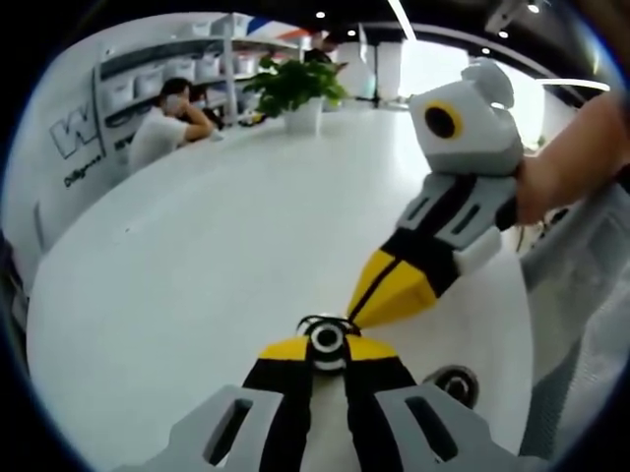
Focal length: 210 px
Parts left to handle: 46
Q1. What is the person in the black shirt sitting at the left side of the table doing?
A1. The person sitting at the left is wearing a white shirt, not a black one, and has a hand raised to their face.

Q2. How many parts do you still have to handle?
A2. There are 46 parts left to handle.

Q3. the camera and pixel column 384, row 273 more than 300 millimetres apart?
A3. No.

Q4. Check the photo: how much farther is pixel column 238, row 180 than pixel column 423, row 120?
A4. 262 millimetres.

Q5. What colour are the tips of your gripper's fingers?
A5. The tips of the gripper's fingers are yellow.

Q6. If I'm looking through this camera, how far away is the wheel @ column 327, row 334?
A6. 128 millimetres.

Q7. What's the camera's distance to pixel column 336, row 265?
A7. 198 millimetres.

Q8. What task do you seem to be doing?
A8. Handling small round parts with two grippers

